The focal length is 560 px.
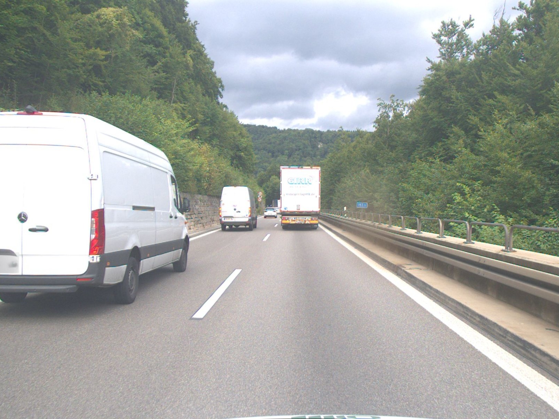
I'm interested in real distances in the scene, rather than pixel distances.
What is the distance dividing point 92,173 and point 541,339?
558 cm

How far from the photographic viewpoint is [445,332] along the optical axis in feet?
22.6

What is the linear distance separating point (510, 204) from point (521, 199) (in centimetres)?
117

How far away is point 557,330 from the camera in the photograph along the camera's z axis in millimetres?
6279

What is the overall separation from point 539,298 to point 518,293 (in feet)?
2.28

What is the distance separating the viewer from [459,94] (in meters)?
45.1

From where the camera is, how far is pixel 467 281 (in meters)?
10.2

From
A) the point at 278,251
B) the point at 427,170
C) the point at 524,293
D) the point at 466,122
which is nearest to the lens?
the point at 524,293

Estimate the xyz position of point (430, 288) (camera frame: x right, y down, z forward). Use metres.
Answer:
(2.77, 1.39, 10.20)

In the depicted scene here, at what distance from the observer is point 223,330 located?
694 cm

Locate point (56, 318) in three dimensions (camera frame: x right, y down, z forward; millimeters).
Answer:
(-2372, 1102, 6124)

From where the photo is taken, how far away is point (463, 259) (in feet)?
33.9

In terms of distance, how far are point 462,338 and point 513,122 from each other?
22.9 metres

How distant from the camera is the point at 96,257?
655 centimetres

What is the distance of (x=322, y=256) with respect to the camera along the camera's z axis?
17.4 metres

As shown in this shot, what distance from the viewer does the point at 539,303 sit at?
7.24 meters

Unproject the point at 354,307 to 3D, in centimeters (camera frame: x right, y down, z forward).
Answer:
(113, 142, 852)

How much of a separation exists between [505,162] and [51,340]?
78.9ft

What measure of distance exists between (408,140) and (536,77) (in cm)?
3213

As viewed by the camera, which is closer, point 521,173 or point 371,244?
point 371,244

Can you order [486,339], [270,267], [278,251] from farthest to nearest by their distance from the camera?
1. [278,251]
2. [270,267]
3. [486,339]

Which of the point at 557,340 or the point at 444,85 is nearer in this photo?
the point at 557,340

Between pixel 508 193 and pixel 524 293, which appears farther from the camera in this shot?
pixel 508 193
